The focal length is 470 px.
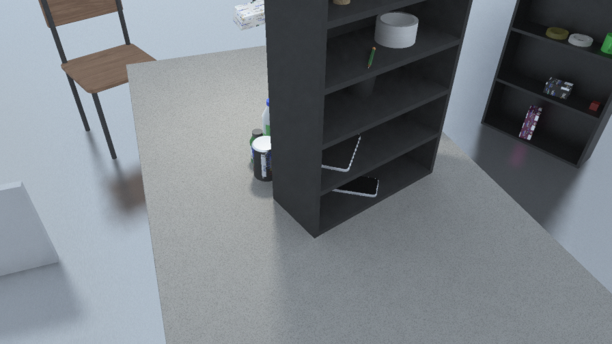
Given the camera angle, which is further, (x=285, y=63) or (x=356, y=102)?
(x=356, y=102)

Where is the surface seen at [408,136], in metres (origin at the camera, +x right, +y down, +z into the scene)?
(0.268, -0.092, 1.223)

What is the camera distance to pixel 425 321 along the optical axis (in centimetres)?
95.9

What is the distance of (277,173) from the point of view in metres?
1.162

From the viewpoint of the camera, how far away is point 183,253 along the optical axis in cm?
109.3

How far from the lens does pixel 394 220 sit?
3.887ft

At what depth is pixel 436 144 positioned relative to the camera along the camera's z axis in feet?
4.153

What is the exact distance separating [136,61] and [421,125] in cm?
195.7

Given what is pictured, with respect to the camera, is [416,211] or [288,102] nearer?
[288,102]

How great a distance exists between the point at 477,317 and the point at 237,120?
94.1 cm

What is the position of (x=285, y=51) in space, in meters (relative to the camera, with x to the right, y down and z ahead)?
(-0.041, -0.238, 0.922)

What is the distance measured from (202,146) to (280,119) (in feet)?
1.514

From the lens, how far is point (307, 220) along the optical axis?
113.0 centimetres

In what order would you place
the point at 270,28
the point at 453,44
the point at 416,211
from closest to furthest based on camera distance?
1. the point at 270,28
2. the point at 453,44
3. the point at 416,211

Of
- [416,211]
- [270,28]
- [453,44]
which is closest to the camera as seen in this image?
[270,28]

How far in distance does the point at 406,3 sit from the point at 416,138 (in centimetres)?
40.8

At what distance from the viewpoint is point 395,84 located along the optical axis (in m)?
1.174

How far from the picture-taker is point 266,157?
123.8 centimetres

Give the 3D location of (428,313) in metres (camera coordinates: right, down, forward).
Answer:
(0.256, 0.296, 0.974)

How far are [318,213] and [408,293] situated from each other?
26.5 centimetres

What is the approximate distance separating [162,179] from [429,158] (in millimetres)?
748

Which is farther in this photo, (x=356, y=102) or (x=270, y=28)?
(x=356, y=102)

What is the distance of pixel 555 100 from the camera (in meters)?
2.615
